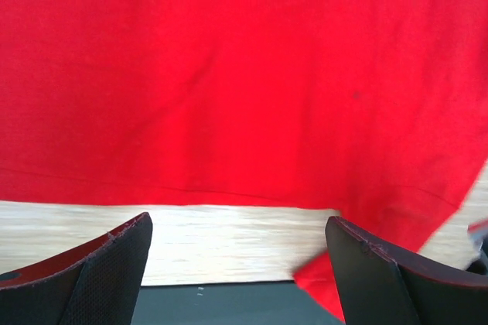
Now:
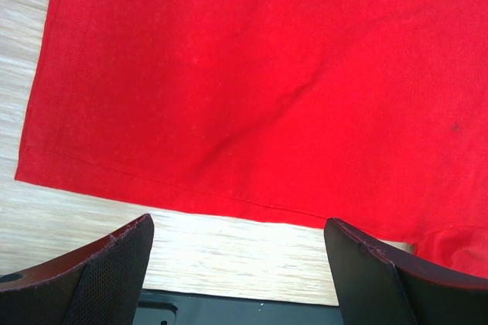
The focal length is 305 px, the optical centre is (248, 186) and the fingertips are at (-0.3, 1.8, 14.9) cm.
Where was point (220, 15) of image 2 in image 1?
[104, 13]
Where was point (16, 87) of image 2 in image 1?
out of view
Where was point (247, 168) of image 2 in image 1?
[159, 155]
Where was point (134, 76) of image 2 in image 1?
[28, 80]
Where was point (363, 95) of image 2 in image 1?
[261, 74]
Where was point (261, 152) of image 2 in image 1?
[170, 138]
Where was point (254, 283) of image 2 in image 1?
[190, 268]
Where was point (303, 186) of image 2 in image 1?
[219, 167]
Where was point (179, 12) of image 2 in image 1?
[64, 15]
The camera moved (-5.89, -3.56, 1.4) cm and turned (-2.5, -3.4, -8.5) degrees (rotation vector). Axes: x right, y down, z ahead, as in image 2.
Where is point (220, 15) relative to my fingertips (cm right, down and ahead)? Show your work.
Match in image 1: (104, 13)
Lens distortion: small
Corrected for the turn = (104, 13) rotated by (2.5, 3.4, 8.5) degrees = (150, -19)
Disparity in x = 150 - 220 = -70 px
Pixels from centre = 150 - 248 = -98 px
Depth = (focal length * move right - pixels from centre * move ahead) / disparity = (305 * (-5.89) - (-98) * 1.4) / (-70) = (-1796.45 - (-137.2)) / (-70) = -1659.25 / (-70) = 23.7 cm
Right of the camera ≈ -2.2 cm
Down from the camera ≈ -13.5 cm
From the fingertips = (right, down, depth) - fingertips = (-2.2, -13.5, 23.7) - (-0.3, 1.8, 14.9) = (-1.9, -15.3, 8.8) cm
If I closed now, would that point be between the fingertips? no
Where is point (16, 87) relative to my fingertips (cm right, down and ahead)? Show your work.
Match in image 1: out of view, so can't triangulate
Depth by eye ≈ 21.6 cm
Right of the camera ≈ -16.7 cm
Down from the camera ≈ -7.1 cm
From the fingertips = (right, down, depth) - fingertips = (-16.7, -7.1, 21.6) - (-0.3, 1.8, 14.9) = (-16.4, -8.9, 6.7) cm
If I closed now, would that point be between the fingertips? no
